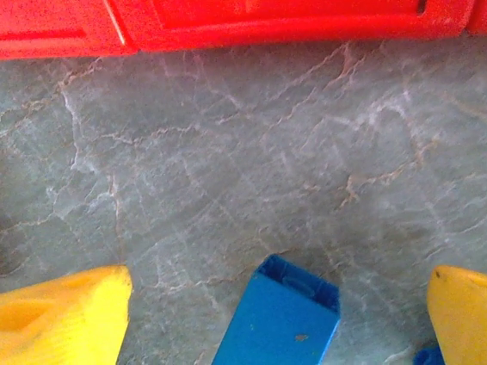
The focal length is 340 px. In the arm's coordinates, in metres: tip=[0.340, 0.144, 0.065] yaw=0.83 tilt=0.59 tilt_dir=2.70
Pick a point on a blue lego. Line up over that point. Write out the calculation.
Blue lego: at (286, 319)
Going straight down, the gripper lands at: (303, 252)
Gap right in the image: about -0.001 m
Gap up in the image: about -0.016 m
Image right, in the arm's axes = (cos(yaw), sin(yaw)) = (cos(0.83), sin(0.83)) = (0.675, 0.738)
Image up, in the arm's axes = (-sin(yaw), cos(yaw)) = (-0.738, 0.675)
Move = gap right * image right + gap up * image up = -0.001 * (0.675, 0.738) + (-0.016) * (-0.738, 0.675) = (0.011, -0.012) m
Goal = tip + move = (0.340, 0.144) + (0.011, -0.012) = (0.351, 0.132) m
Distance to move = sqrt(0.011^2 + (-0.012)^2) = 0.016 m
Lined up before the move (within 0.02 m)? 0.016 < 0.02, so yes
